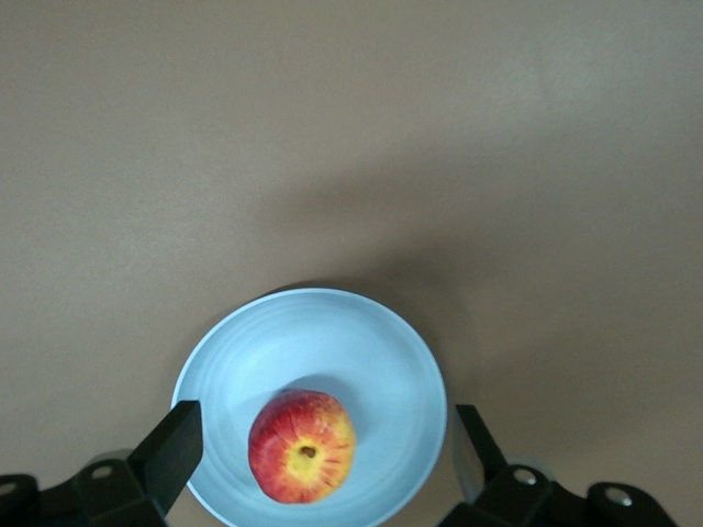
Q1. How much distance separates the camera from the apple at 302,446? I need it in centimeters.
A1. 27.3 centimeters

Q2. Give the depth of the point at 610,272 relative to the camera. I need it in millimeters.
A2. 347 millimeters

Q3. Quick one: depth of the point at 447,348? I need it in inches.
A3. 13.4 inches

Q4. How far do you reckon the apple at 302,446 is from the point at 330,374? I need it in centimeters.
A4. 6.4 centimeters

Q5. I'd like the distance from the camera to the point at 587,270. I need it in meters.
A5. 0.345 meters

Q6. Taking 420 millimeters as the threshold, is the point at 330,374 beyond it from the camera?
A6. No

